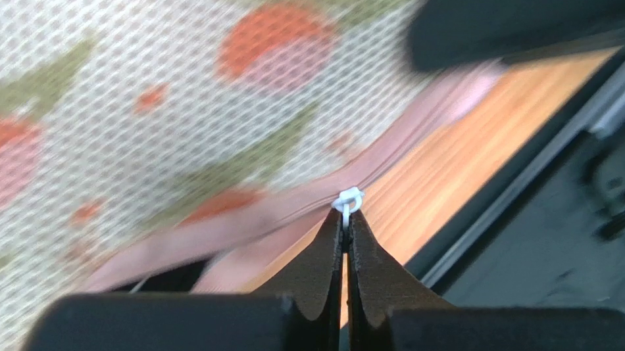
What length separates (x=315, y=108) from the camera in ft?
0.559

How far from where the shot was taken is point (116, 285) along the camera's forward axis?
0.560 ft

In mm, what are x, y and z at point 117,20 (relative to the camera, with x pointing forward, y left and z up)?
(148, 66, 53)

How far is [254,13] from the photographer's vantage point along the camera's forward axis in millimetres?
156

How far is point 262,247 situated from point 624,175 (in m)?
0.198

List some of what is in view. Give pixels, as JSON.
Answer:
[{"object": "printed mesh", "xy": [119, 72]}]

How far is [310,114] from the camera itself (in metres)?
0.171

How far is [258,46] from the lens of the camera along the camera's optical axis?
15.9 cm

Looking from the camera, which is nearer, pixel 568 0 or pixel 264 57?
pixel 568 0

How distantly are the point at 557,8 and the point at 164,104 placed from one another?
128mm

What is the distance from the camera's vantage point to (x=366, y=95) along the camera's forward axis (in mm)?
174

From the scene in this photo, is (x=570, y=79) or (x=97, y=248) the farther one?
(x=570, y=79)

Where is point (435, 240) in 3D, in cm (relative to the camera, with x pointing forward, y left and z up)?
(20.8, -6.1, -3.2)

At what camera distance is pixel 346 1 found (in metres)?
0.162

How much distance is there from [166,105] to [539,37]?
0.402 feet

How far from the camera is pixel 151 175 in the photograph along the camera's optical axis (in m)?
0.164

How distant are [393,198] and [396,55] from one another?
0.214ft
